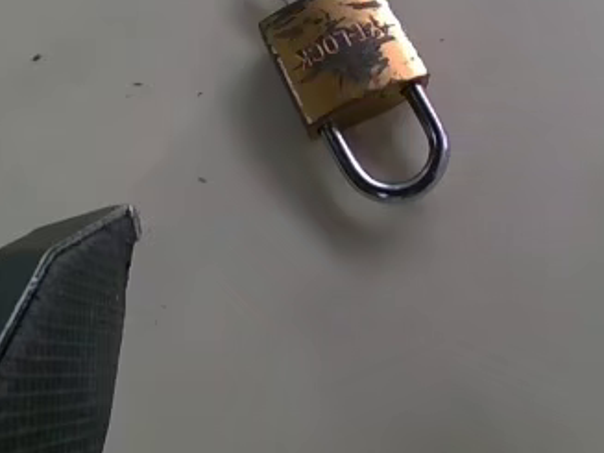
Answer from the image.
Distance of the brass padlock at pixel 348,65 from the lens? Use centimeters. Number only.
13.2
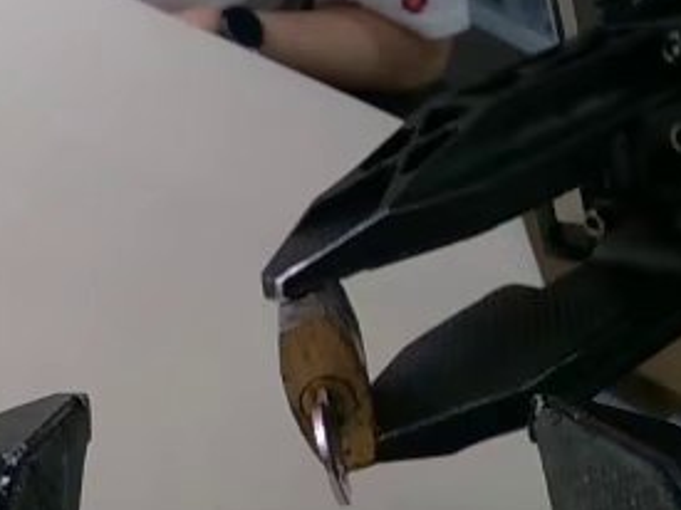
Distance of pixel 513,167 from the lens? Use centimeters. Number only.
13.9
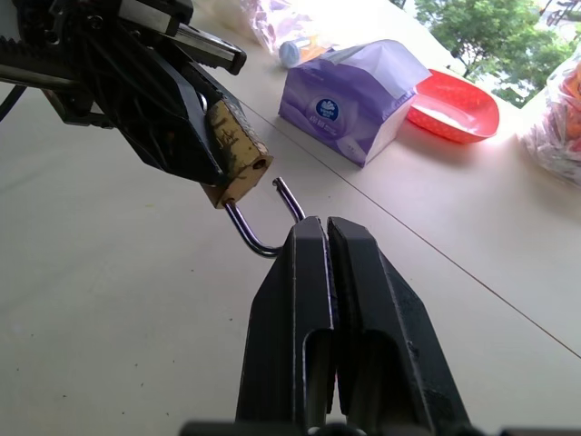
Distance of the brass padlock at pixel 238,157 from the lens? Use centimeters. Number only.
11.6
